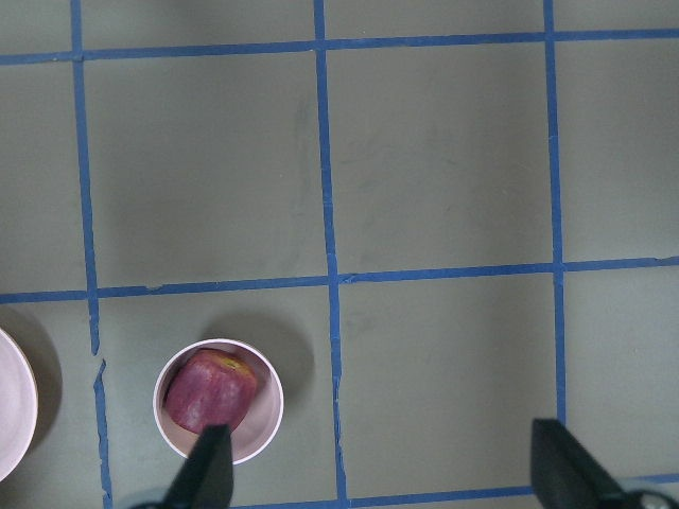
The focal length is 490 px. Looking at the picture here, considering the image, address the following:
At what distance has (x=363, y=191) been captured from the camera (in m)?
0.51

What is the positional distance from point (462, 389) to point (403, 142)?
0.27 m

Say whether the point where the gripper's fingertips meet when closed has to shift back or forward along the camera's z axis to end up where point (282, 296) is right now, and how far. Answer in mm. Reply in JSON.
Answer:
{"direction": "forward", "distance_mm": 348}

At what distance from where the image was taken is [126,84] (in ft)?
1.61

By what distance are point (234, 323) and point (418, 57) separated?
33.0cm

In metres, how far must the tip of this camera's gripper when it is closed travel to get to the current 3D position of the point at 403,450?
0.39

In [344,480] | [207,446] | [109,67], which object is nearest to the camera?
[207,446]

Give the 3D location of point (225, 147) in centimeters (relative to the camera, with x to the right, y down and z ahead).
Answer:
(-11.7, -10.9, 49.7)

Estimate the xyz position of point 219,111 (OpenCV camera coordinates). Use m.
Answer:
(-0.123, -0.145, 0.495)

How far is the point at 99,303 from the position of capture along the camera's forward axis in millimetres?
500

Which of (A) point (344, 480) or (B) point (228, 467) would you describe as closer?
(B) point (228, 467)

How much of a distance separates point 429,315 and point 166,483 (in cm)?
32.7

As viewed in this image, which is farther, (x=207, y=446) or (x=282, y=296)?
(x=282, y=296)

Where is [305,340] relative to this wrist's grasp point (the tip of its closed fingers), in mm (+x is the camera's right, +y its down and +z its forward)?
(-50, 30, 351)

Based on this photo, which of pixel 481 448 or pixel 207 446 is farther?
pixel 481 448

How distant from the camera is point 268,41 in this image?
0.49m

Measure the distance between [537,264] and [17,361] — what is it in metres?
0.54

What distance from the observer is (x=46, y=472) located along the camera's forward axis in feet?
1.66

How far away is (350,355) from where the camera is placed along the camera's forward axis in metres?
0.51

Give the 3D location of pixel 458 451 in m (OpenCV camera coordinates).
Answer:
(0.125, 0.207, 0.522)

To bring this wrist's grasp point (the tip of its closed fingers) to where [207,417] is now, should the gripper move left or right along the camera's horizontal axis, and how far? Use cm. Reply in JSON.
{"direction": "left", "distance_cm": 13.8}

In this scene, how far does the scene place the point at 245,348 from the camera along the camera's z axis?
1.636 feet

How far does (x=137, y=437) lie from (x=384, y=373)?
10.44 inches

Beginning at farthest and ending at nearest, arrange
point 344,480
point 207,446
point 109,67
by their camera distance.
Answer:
point 344,480 → point 109,67 → point 207,446

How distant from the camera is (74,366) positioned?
50.2 centimetres

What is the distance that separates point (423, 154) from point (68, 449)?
18.74 inches

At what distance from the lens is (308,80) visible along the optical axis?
1.629ft
